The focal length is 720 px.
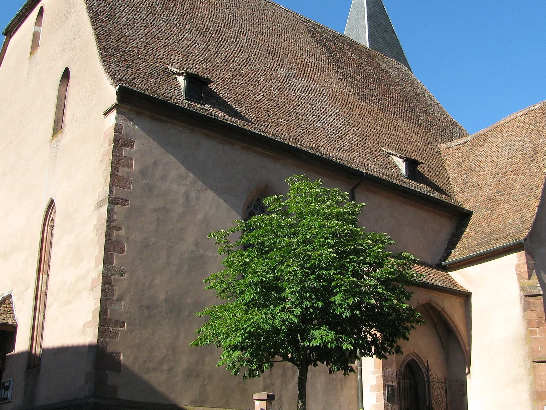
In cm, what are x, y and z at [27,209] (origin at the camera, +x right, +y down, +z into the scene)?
(-592, 12, 1746)

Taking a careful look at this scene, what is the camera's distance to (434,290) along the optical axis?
729 inches

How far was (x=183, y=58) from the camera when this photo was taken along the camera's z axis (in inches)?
707

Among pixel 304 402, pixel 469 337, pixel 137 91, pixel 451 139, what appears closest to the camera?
pixel 304 402

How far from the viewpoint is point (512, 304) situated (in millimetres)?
18093

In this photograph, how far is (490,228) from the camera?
19.9 metres

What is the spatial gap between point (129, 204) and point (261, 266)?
322 cm

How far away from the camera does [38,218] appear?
16720 millimetres

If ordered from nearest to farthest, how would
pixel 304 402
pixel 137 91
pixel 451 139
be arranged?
pixel 304 402
pixel 137 91
pixel 451 139

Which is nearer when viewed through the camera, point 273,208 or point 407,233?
point 273,208

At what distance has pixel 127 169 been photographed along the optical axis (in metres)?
14.5

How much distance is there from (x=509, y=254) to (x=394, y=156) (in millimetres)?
4687

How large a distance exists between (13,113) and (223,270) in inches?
350

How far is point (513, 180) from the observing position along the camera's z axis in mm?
20848

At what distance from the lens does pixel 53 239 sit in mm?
15797

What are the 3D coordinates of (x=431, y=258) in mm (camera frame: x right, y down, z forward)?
(4540, 1517, 20537)

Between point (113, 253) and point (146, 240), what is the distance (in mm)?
818

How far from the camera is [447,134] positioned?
87.0 feet

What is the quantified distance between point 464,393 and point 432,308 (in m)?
2.35

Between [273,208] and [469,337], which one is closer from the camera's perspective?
[273,208]

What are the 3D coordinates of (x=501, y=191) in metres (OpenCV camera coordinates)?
(6.68, -0.39, 20.89)

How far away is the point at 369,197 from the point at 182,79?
20.2 ft

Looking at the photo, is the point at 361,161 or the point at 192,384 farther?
the point at 361,161
